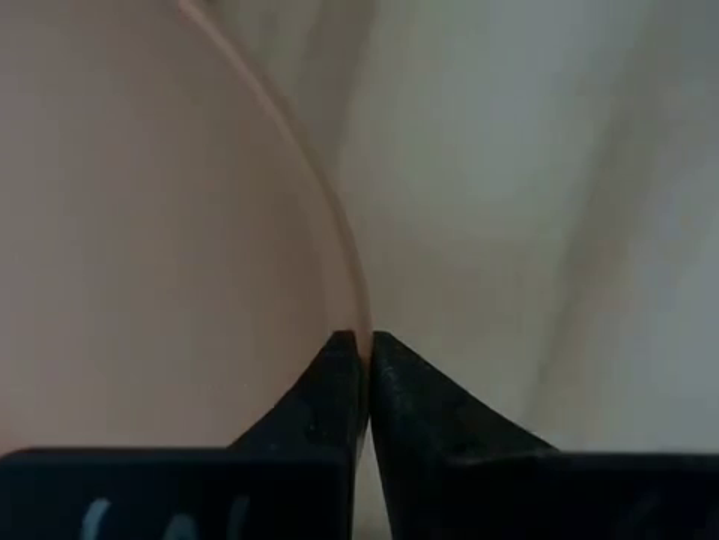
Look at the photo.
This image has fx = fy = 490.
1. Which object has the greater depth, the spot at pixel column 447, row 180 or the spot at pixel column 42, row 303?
the spot at pixel column 447, row 180
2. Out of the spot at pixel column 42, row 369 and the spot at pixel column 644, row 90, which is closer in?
the spot at pixel column 42, row 369
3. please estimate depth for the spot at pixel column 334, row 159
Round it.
roughly 0.24 metres
